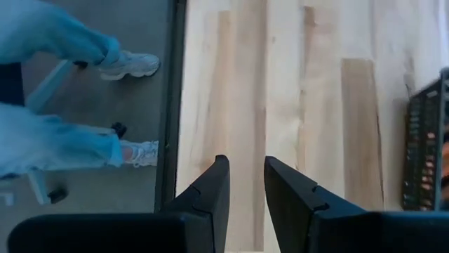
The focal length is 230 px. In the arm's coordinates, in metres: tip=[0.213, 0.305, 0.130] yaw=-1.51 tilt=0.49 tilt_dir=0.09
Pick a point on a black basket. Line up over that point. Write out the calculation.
Black basket: pixel (428, 119)
Where the gripper would land: (240, 161)
Error right in the picture ≈ 0.183 m
Error up in the picture ≈ 0.041 m
Picture right, in the arm's axes = (cos(yaw), sin(yaw)) = (cos(-1.51), sin(-1.51)) = (0.061, -0.998)
Picture up, in the arm's axes = (-sin(yaw), cos(yaw)) = (0.998, 0.061)
Move = error right × picture right + error up × picture up = 0.183 × (0.061, -0.998) + 0.041 × (0.998, 0.061) = (0.052, -0.180) m
Goal = tip + move = (0.213, 0.305) + (0.052, -0.180) = (0.265, 0.125) m
Length of the move = √(0.052² + (-0.180)²) = 0.187 m
Lined up before the move (within 0.02 m)? 0.187 ≥ 0.02, so no
